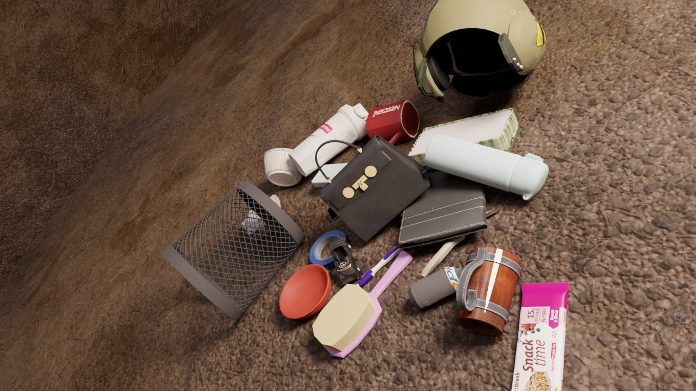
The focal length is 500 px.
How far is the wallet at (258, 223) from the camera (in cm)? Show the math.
Edge pixels: (275, 194), (248, 235)
True size: about 12.5 cm
Size in pixels = sqrt((275 - 248)^2 + (235 - 194)^2) = 49 px
Depth = focal length * true size / size in pixels = 500 * 12.5 / 49 = 127.6 cm
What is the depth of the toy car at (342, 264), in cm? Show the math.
Edge pixels: (335, 239), (353, 282)
True size: about 9.1 cm
Size in pixels = sqrt((353 - 335)^2 + (282 - 239)^2) = 47 px
Depth = focal length * true size / size in pixels = 500 * 9.1 / 47 = 96.8 cm
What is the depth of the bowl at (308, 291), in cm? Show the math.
Edge pixels: (304, 266), (304, 319)
True size: about 10.6 cm
Size in pixels = 319 - 266 = 53 px
Depth = focal length * true size / size in pixels = 500 * 10.6 / 53 = 100.0 cm
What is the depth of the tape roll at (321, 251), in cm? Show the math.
Edge pixels: (337, 229), (318, 264)
True size: about 8.4 cm
Size in pixels = sqrt((337 - 318)^2 + (264 - 229)^2) = 40 px
Depth = focal length * true size / size in pixels = 500 * 8.4 / 40 = 105.0 cm
